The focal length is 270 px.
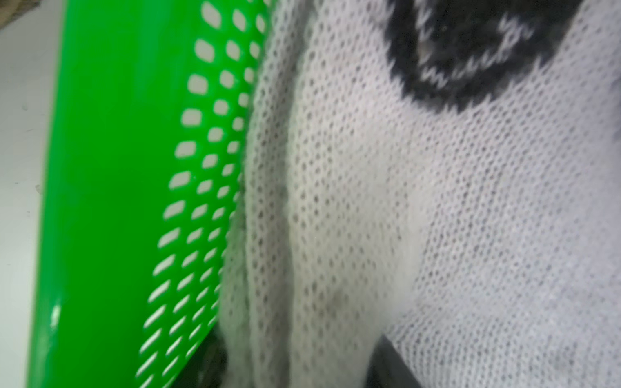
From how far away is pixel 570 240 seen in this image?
0.303 feet

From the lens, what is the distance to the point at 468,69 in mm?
84

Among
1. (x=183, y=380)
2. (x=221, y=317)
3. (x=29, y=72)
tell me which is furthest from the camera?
(x=29, y=72)

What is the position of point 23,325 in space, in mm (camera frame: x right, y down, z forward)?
(-186, 79, 173)

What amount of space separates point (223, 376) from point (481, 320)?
3.51 inches

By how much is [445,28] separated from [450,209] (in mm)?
53

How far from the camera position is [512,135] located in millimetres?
89

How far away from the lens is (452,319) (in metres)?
0.106

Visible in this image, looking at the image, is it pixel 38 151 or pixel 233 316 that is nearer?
pixel 233 316

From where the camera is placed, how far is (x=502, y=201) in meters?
0.093

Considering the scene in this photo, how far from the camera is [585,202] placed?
90mm

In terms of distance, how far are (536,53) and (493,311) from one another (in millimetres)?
80

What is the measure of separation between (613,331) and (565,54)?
8.4 cm

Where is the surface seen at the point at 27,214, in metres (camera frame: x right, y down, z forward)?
(-0.169, 0.011, 0.156)

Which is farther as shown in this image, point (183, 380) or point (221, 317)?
point (221, 317)

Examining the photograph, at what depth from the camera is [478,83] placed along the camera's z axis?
86 mm

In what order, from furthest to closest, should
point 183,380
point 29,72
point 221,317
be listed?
point 29,72 → point 221,317 → point 183,380

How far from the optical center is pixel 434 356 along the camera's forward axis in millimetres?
110

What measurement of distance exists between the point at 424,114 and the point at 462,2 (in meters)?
0.031

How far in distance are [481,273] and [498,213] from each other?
0.021 m

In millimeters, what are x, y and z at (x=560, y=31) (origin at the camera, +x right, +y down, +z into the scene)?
(73, -45, 81)

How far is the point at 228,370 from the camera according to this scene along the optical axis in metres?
0.081
